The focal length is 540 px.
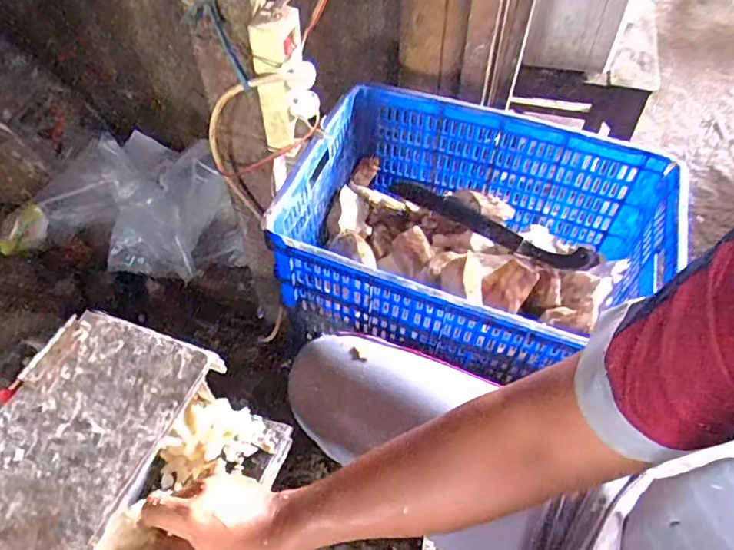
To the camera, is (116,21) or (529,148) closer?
(529,148)

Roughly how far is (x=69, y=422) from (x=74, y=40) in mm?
1362

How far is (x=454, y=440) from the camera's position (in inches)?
17.34

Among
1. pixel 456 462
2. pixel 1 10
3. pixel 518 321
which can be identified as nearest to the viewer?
pixel 456 462

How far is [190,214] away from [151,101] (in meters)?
0.49

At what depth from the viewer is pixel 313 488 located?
478mm

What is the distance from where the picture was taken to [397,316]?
2.732 ft

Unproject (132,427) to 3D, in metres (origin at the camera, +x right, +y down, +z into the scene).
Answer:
(-0.208, 0.136, 0.477)

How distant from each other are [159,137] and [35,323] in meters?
0.74

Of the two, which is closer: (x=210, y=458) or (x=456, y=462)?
(x=456, y=462)

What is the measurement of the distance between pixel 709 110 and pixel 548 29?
0.97 m

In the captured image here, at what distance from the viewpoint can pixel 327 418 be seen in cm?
64.0

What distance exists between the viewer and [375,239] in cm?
111.6

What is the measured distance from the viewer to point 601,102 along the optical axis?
4.376 feet

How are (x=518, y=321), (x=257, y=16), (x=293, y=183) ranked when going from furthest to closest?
1. (x=293, y=183)
2. (x=518, y=321)
3. (x=257, y=16)

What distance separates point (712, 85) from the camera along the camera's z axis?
1.85m

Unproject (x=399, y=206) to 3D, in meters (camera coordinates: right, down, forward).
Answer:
(0.067, -0.142, 1.111)

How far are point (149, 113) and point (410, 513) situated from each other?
5.180 ft

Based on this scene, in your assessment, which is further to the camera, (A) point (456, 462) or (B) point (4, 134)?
(B) point (4, 134)

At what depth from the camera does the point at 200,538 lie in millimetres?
466

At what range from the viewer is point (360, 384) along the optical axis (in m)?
0.63

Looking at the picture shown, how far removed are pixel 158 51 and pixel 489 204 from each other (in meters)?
1.02

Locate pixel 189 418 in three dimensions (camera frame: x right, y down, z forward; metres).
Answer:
(-0.209, 0.168, 0.631)
